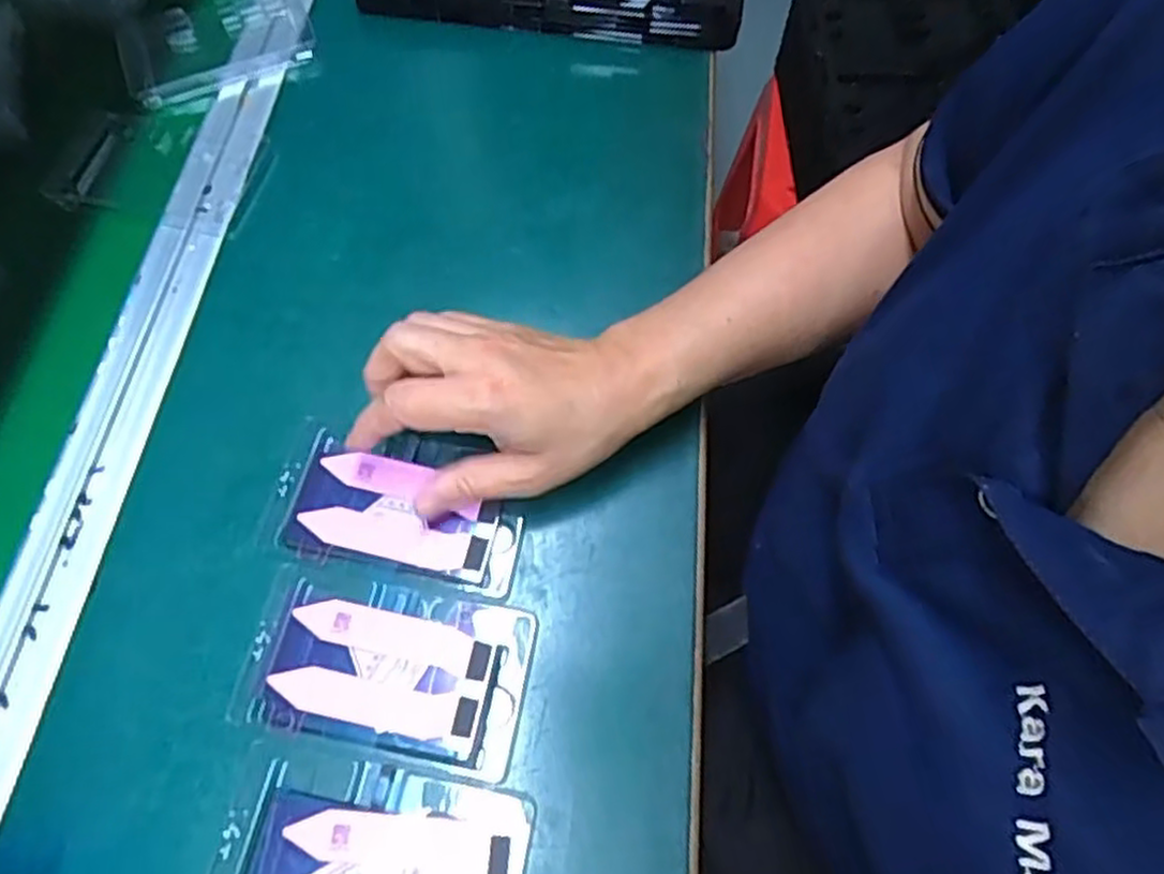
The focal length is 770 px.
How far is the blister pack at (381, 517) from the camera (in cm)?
39.2
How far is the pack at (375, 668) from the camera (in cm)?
35.8
